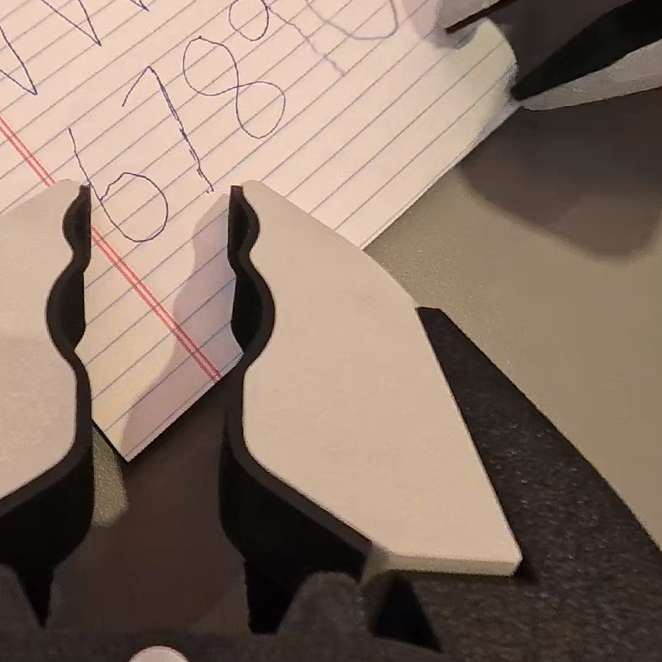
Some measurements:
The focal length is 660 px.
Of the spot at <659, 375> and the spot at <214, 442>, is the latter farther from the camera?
No.
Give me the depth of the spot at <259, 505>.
7 cm.
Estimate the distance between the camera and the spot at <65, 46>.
14 cm.
